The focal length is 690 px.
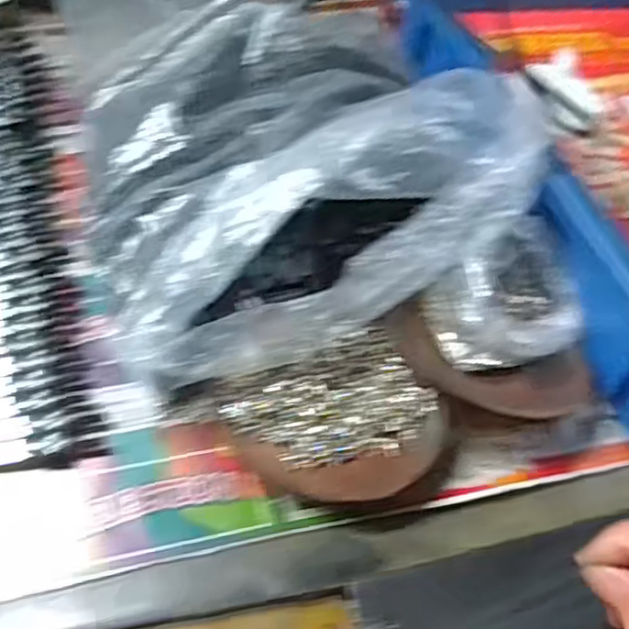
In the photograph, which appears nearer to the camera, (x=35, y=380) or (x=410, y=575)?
(x=410, y=575)

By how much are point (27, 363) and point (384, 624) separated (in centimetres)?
22.1

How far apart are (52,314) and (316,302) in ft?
0.49

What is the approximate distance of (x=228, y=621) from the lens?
0.932 feet

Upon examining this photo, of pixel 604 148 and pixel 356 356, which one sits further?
pixel 604 148

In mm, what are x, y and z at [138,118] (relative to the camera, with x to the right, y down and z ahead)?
(-106, -115, 423)

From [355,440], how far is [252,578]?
8.7cm

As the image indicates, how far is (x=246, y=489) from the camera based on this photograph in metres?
0.33

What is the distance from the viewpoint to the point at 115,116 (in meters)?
0.45

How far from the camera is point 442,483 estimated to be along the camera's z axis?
34.8cm

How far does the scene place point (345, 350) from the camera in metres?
0.37

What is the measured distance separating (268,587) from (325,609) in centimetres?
2.7

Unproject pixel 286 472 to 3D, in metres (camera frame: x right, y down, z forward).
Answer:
(-0.014, 0.077, 0.328)

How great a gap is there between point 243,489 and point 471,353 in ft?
0.47

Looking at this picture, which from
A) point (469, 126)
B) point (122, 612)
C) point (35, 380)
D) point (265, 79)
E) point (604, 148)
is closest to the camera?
point (122, 612)

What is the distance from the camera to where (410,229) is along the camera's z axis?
0.39 m

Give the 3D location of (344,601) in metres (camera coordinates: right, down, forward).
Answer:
(0.013, 0.127, 0.296)

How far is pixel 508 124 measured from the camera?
1.299 feet

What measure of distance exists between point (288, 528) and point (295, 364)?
89 mm

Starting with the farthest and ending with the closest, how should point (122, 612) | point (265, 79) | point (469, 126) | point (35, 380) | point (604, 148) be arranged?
1. point (604, 148)
2. point (265, 79)
3. point (469, 126)
4. point (35, 380)
5. point (122, 612)

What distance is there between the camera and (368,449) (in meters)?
0.34

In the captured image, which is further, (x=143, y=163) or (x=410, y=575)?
(x=143, y=163)

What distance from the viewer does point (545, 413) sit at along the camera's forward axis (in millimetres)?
379
